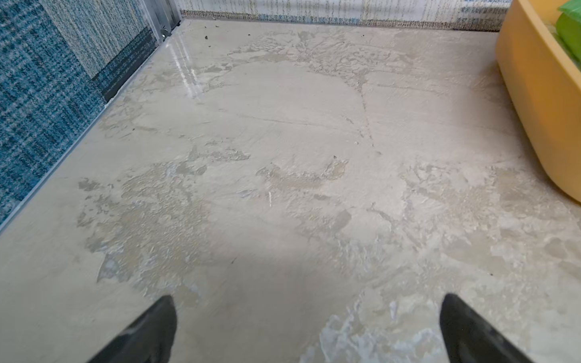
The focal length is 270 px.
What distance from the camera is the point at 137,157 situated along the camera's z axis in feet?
0.742

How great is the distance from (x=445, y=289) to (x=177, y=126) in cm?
23.2

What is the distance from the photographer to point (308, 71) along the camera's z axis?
10.71 inches

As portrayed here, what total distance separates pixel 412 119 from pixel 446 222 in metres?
0.099

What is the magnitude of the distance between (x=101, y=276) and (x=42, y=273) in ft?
0.124

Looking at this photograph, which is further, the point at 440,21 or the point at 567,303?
the point at 440,21

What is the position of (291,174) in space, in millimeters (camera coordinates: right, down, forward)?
(1, -6, 205)

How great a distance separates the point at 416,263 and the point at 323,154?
97mm

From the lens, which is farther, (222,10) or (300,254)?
(222,10)

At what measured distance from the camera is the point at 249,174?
208 mm

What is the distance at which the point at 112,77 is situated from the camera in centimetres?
35.9

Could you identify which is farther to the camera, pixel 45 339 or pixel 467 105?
pixel 467 105

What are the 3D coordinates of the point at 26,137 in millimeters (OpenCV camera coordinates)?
(-257, -42, 279)

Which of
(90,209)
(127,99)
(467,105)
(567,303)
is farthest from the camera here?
(127,99)

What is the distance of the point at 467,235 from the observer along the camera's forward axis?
16.9cm

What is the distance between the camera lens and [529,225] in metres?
0.171

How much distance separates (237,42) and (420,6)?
0.818ft

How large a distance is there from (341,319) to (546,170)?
180 millimetres

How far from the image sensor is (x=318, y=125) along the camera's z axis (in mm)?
230

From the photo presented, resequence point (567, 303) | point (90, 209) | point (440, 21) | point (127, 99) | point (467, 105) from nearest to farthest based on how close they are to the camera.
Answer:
point (567, 303) < point (90, 209) < point (467, 105) < point (127, 99) < point (440, 21)

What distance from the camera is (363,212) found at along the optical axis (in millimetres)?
184

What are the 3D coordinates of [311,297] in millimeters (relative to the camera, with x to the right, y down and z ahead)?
(13, 61, 159)

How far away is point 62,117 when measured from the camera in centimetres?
30.7
